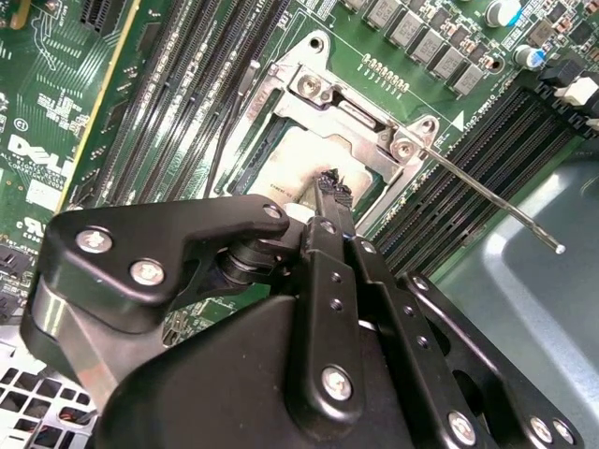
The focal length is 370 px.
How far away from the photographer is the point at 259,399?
6.1 centimetres

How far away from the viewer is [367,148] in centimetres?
14.9

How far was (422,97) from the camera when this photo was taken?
0.146m

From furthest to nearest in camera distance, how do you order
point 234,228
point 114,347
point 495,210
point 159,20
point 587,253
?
1. point 495,210
2. point 587,253
3. point 159,20
4. point 234,228
5. point 114,347

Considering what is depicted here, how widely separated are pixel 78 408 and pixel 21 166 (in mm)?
163

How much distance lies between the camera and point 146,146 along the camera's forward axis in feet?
0.490

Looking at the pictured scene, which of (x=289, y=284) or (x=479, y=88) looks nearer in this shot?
(x=289, y=284)

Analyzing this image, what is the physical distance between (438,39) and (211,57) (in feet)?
0.267

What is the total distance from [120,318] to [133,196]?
0.351 feet

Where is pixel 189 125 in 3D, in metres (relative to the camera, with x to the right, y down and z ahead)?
(-0.043, -0.038, 0.147)

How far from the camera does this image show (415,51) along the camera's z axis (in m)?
0.131

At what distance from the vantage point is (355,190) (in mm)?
158

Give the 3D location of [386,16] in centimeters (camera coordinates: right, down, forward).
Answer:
(3.0, -7.0, 12.4)

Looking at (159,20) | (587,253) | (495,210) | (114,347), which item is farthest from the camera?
(495,210)

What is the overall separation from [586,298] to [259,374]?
13.3 cm

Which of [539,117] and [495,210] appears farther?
[495,210]

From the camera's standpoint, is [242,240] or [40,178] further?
[40,178]

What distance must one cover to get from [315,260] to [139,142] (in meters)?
0.095

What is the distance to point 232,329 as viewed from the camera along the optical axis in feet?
0.236

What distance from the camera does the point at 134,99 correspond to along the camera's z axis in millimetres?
137

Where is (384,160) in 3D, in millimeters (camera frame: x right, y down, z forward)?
(35, -25, 151)

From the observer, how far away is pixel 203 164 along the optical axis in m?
0.156

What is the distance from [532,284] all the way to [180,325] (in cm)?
17.1
